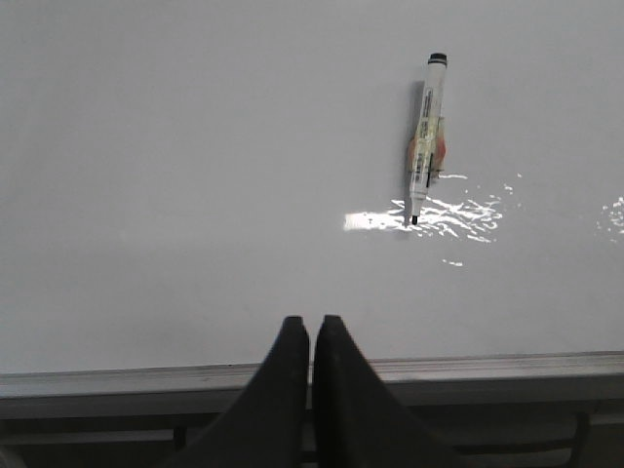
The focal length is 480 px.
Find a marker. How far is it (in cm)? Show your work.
Pixel: (423, 168)
Edge pixels: (413, 223), (446, 56)
Size in the image = sqrt((446 - 413)**2 + (223 - 56)**2) = 170 px
Physical size ~ 13.7 cm
Depth = focal length * physical size / size in the image = 480 * 13.7 / 170 = 38.7 cm
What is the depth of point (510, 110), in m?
0.400
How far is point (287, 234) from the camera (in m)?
0.395
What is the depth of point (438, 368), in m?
0.390
